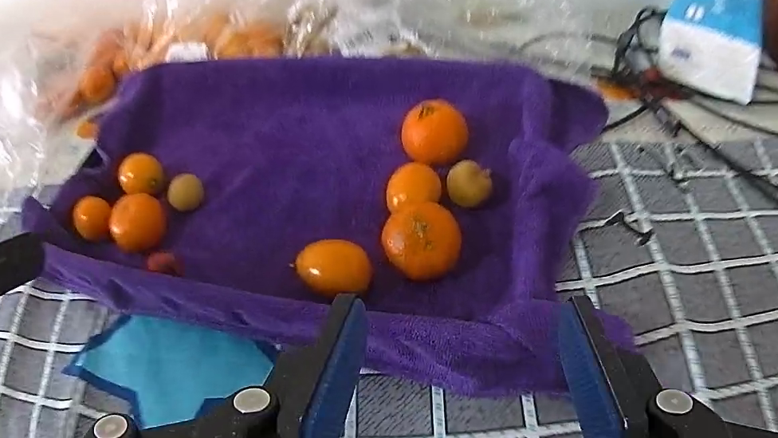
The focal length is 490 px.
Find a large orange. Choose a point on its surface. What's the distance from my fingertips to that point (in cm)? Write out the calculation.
Where the fingertips would meet: at (465, 317), depth ≈ 12.9 cm
Large orange: at (419, 238), depth ≈ 24.3 cm
Forward = object depth - fingertip depth = 24.3 - 12.9 = 11.4 cm
Right of the fingertips ≈ -2.2 cm
Down from the fingertips ≈ -0.9 cm
Total distance = √(forward² + right² + down²) = √(11.4² + (-2.2)² + (-0.9)²) = 11.6 cm
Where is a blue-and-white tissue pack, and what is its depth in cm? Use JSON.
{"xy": [712, 29], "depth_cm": 34.8}
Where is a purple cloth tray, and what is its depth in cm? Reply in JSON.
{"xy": [295, 151], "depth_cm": 33.2}
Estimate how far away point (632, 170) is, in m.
0.31
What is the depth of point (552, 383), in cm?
21.3
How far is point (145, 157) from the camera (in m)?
0.29
